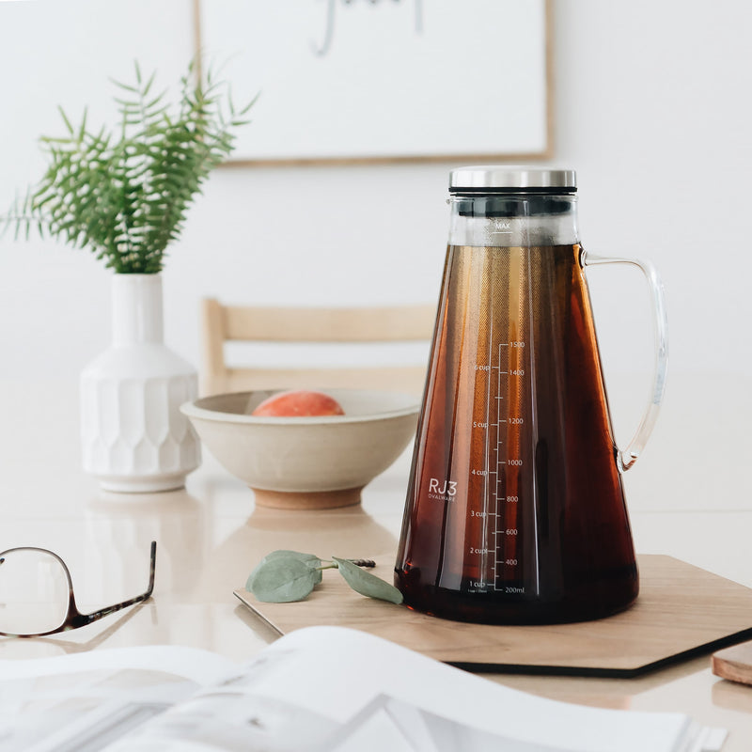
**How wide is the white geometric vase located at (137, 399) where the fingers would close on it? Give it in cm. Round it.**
Approximately 9cm

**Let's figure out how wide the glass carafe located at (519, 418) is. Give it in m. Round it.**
Approximately 0.14m

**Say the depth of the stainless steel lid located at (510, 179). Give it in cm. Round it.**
Approximately 91cm

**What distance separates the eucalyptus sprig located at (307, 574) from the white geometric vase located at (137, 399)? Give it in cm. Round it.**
Approximately 36cm

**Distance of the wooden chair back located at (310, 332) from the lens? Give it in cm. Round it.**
Approximately 215cm

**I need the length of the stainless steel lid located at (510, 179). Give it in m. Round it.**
Approximately 0.07m

